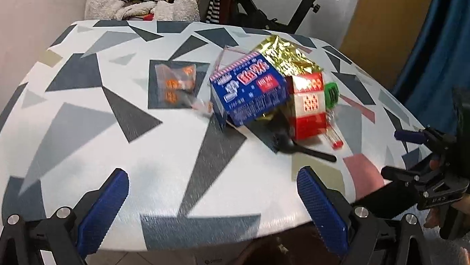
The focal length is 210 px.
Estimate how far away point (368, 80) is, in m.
0.51
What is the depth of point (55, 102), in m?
0.26
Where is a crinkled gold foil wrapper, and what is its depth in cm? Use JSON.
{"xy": [283, 54], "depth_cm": 31.6}
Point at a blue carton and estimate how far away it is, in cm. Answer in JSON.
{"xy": [247, 89], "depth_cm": 25.5}
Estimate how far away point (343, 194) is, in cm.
21.7
